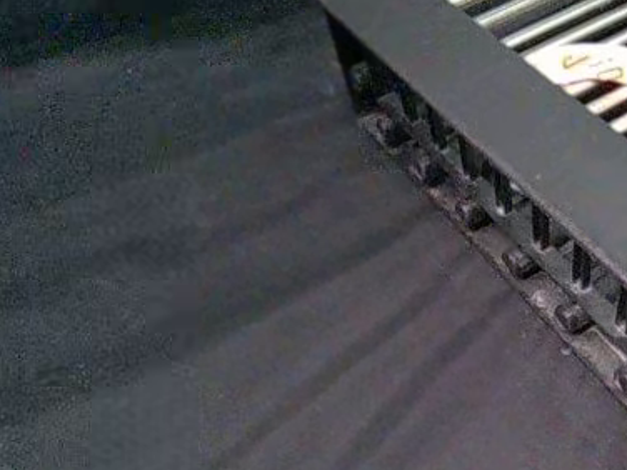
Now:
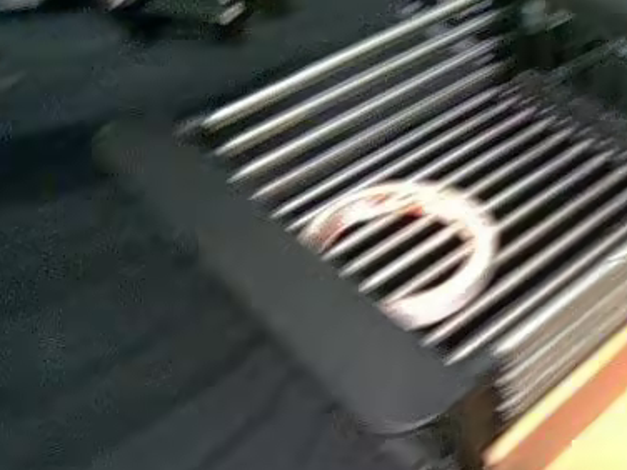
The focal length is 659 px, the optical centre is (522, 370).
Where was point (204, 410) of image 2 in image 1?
[364, 283]
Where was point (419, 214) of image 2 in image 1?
[621, 82]
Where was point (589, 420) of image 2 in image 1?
out of view
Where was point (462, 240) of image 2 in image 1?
out of view
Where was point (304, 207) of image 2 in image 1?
hidden
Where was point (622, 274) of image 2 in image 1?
out of view
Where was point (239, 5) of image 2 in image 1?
out of view
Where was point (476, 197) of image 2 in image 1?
out of view
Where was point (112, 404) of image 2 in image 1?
[264, 265]
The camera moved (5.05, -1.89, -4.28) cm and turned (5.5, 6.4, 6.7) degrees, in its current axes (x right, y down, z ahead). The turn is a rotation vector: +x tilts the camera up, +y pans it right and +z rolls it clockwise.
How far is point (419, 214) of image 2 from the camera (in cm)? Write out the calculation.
Same point in image 1: (621, 82)
Lens distortion: small
Without the rotation = (621, 82) rotated by (-5.5, -6.4, -6.7) degrees = (515, 151)
Disparity in x = 515 - 419 = 96 px
Pixels from centre = 515 - 522 = -7 px
Depth = (focal length × move right - pixels from centre × move ahead) / disparity = (659 × 5.05 - (-7) × (-4.28)) / 96 = (3327.95 - 29.96) / 96 = 3297.99 / 96 = 34.4 cm
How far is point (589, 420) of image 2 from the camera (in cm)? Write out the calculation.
Same point in image 1: out of view, so can't triangulate
Depth ≈ 27.7 cm
